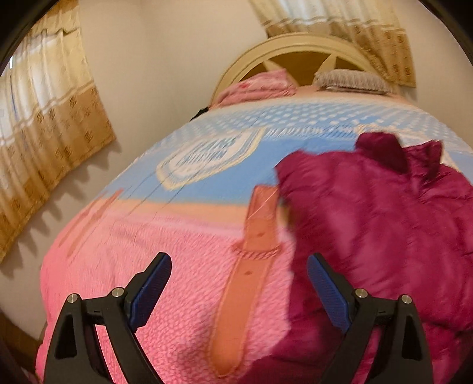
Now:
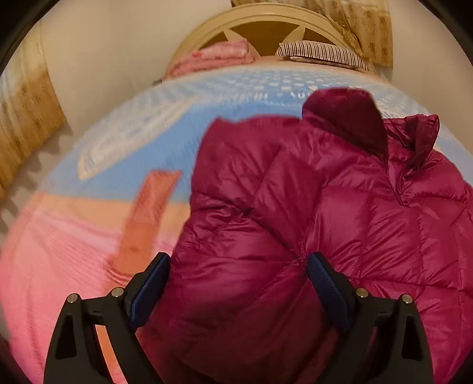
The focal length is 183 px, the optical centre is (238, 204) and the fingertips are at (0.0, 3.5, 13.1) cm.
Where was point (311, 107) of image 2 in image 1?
[362, 145]
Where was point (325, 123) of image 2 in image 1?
[372, 157]
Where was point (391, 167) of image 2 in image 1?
[414, 181]
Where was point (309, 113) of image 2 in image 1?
[362, 150]
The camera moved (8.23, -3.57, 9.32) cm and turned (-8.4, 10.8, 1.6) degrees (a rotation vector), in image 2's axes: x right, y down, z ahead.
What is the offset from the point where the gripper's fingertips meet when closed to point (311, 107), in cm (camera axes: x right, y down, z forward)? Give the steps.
Same point in image 1: (362, 145)
Lens distortion: too large to triangulate
Depth by eye ~ 18.1 cm
Right of the camera ~ 8.5 cm
Down from the camera ~ -11.5 cm
Offset = (right, down, depth) - fingertips = (8.5, -11.5, 18.1) - (0.0, 3.5, 13.1) = (8.5, -15.0, 5.0) cm
Would the fingertips close on that exact spot? no
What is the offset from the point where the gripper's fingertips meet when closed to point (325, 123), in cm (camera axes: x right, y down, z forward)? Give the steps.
Same point in image 1: (372, 157)
Lens distortion: too large to triangulate
Depth by eye ~ 17.1 cm
Right of the camera ~ 9.5 cm
Down from the camera ~ -8.9 cm
Offset = (right, down, depth) - fingertips = (9.5, -8.9, 17.1) - (0.0, 3.5, 13.1) = (9.5, -12.4, 4.0) cm
Would the fingertips close on that exact spot? no
